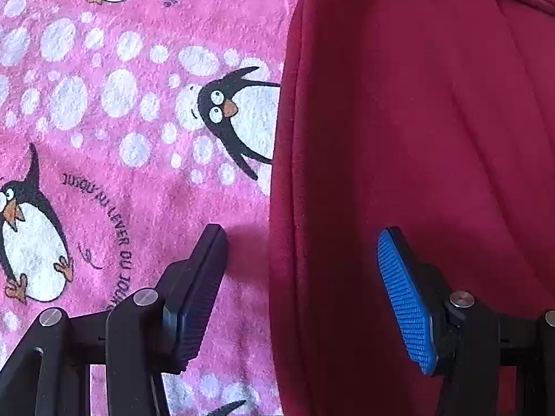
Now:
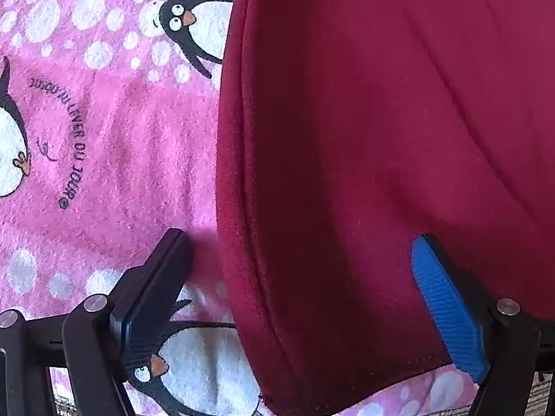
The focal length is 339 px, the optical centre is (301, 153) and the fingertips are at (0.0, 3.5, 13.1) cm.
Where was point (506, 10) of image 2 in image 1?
[541, 71]
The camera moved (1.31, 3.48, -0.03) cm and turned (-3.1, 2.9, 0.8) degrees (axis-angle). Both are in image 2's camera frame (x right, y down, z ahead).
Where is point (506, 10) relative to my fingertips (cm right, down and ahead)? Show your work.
In image 1: (541, 71)
Lens distortion: too large to triangulate
Depth: about 21.3 cm
Right of the camera: about 16.2 cm
Down from the camera: about -11.3 cm
Offset = (right, down, depth) - fingertips = (16.2, -11.3, 21.3) - (0.0, 3.5, 13.1) = (16.2, -14.8, 8.2) cm
Between the fingers? no
